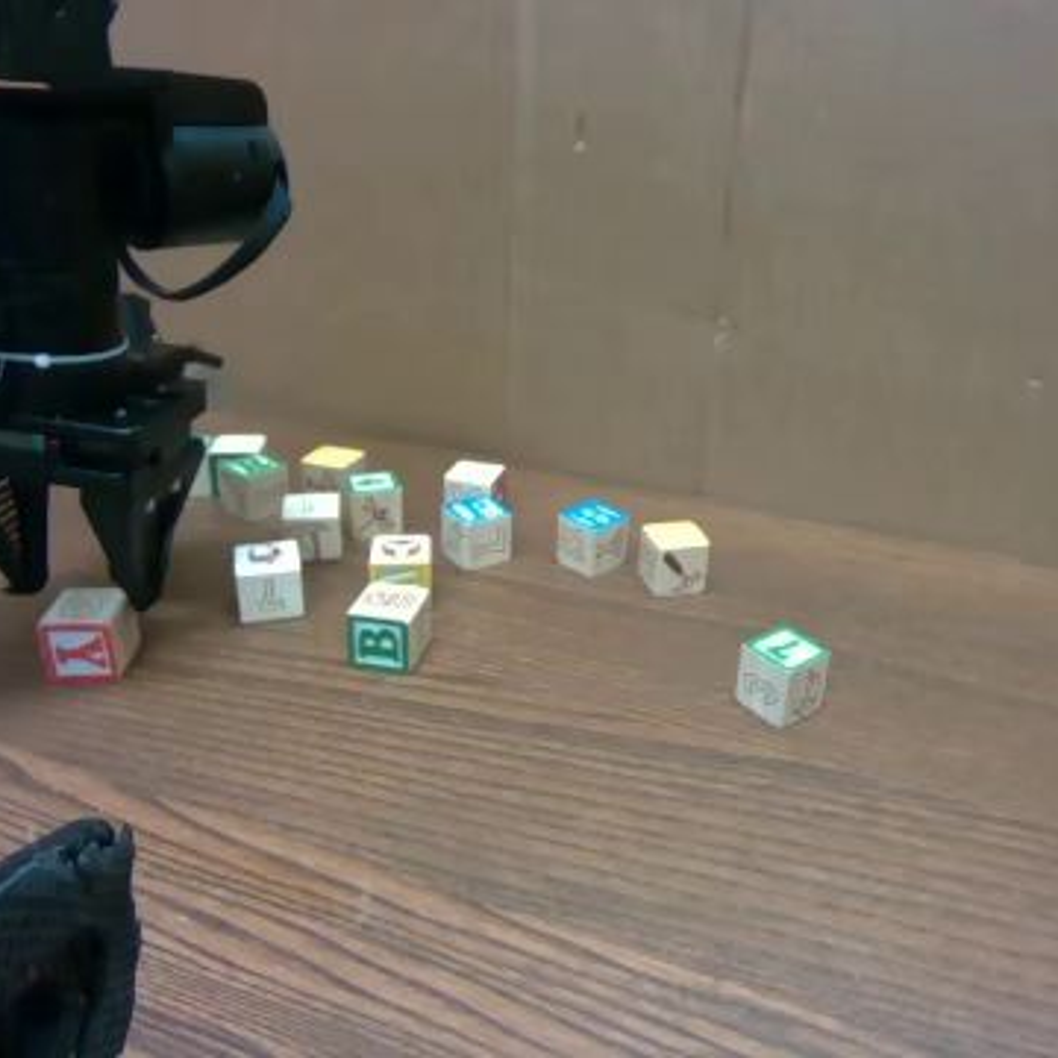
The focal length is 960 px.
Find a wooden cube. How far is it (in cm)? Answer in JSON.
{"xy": [392, 615], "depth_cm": 43.4}
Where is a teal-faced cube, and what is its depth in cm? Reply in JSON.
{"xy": [595, 524], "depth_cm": 53.3}
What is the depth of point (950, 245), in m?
0.55
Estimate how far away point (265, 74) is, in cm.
65.7
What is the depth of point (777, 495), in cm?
64.2
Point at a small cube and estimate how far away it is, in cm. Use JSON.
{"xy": [783, 659], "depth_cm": 41.9}
